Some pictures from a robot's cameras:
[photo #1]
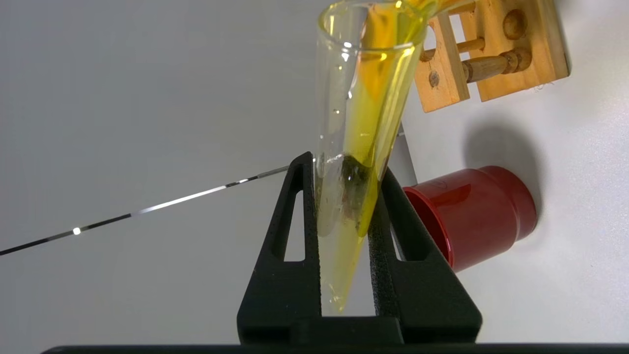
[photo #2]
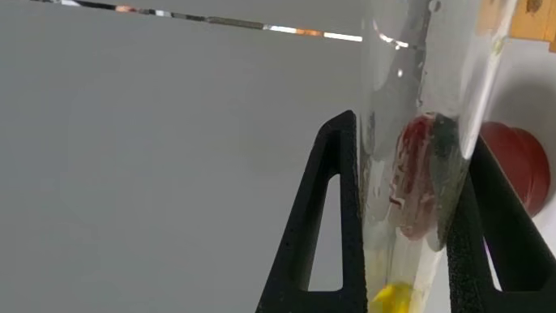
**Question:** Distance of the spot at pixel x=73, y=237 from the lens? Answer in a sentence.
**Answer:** It's 42.0cm away.

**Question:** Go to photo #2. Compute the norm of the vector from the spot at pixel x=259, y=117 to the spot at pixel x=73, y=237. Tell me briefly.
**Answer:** About 17.0cm, straight-line.

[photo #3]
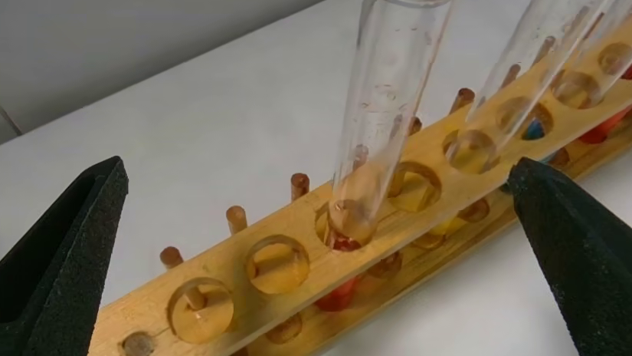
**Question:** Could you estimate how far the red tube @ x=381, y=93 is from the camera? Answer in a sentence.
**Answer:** The red tube @ x=381, y=93 sits about 12.1cm away.

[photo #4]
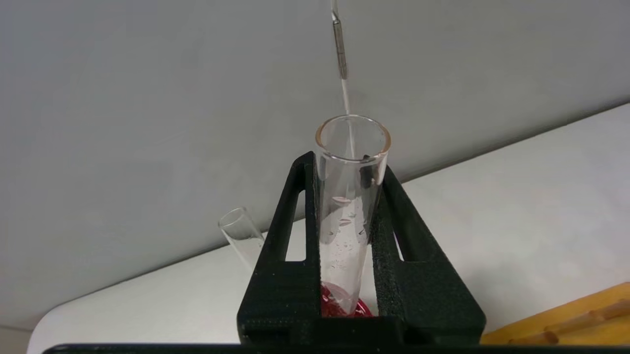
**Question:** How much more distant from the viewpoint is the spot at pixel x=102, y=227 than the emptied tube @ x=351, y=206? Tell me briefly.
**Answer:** by 17.3cm

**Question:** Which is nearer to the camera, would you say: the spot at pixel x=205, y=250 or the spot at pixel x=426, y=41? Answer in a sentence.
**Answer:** The spot at pixel x=426, y=41 is nearer the lens.

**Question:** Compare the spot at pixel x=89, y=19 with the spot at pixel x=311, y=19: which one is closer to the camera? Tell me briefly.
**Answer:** The spot at pixel x=89, y=19.

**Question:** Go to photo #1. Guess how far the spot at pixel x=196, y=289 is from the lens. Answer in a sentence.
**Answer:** It's about 37.1cm away.

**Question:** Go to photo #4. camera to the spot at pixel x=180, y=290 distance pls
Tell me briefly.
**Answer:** Roughly 33.4cm from the viewpoint.

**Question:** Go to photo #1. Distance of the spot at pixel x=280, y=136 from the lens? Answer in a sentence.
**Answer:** It's 38.9cm away.

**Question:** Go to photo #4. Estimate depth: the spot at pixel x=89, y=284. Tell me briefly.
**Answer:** Somewhere near 34.3cm.

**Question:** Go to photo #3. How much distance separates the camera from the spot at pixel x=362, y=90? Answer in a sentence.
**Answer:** The spot at pixel x=362, y=90 sits about 12.4cm away.

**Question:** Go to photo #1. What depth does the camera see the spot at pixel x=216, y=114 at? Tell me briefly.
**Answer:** Close to 37.1cm.

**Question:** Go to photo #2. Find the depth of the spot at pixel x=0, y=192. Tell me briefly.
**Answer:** Estimated at 39.4cm.

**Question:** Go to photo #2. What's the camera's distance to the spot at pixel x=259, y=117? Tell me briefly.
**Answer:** About 44.5cm from the camera.

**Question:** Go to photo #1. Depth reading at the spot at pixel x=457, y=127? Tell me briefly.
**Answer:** About 31.8cm.

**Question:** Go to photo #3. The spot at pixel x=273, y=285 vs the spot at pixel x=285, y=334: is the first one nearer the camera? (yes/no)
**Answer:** Yes

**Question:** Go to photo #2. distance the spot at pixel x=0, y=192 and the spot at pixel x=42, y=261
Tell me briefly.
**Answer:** Close to 6.1cm.

